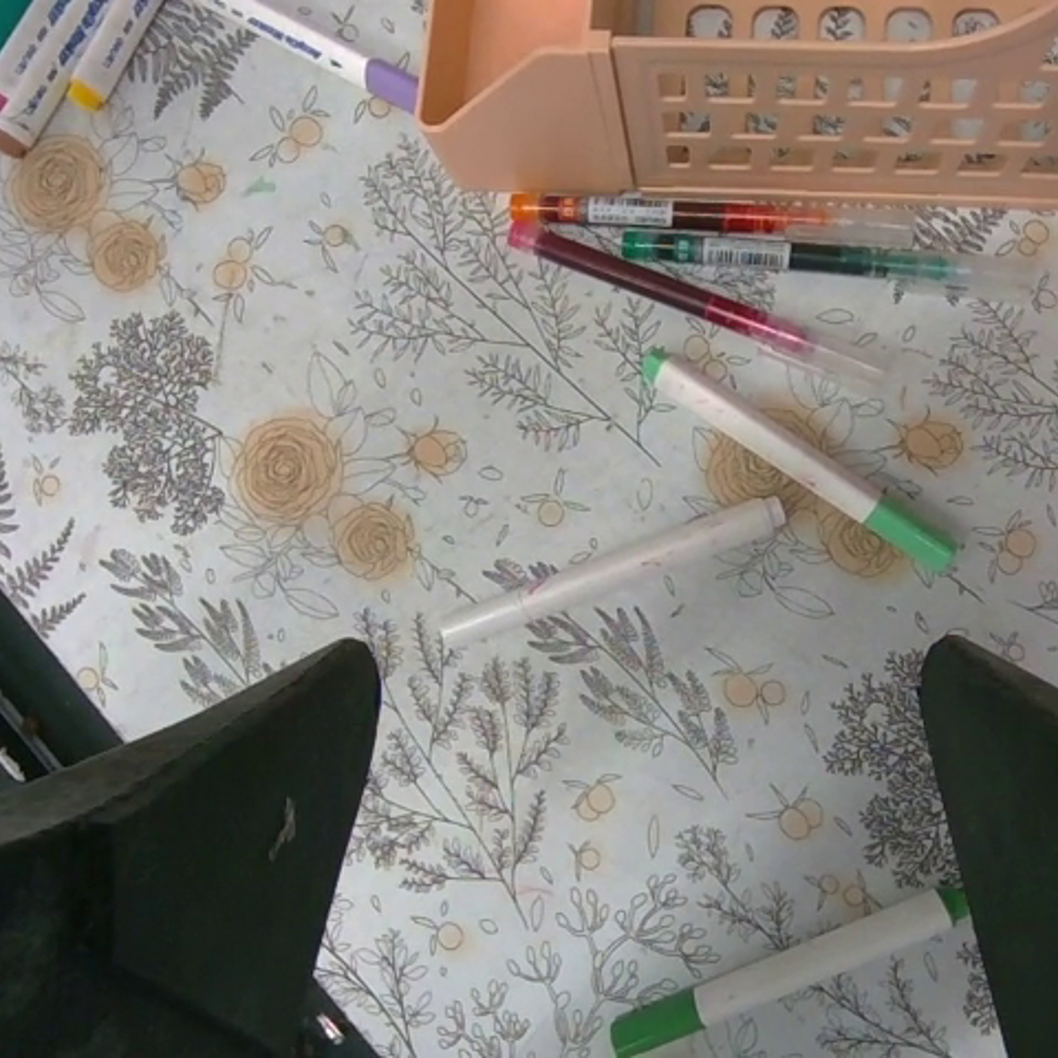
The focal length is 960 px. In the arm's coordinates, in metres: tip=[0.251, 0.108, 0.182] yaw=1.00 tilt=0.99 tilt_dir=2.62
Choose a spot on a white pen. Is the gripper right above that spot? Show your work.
White pen: pixel (613, 567)
Going straight down, the gripper lands at: (694, 654)
Gap right in the image ≈ -0.026 m
Gap up in the image ≈ 0.030 m
Image right, in the arm's axes = (cos(yaw), sin(yaw)) = (cos(1.00), sin(1.00)) = (0.540, 0.841)
Image up, in the arm's axes = (-sin(yaw), cos(yaw)) = (-0.841, 0.540)
Move = gap right · image right + gap up · image up = -0.026 · (0.540, 0.841) + 0.030 · (-0.841, 0.540) = (-0.039, -0.006) m
Goal = tip + move = (0.251, 0.108) + (-0.039, -0.006) = (0.212, 0.102) m
Length of the move = √((-0.039)² + (-0.006)²) = 0.039 m
Lined up (within 0.02 m)? 0.039 ≥ 0.02, so no
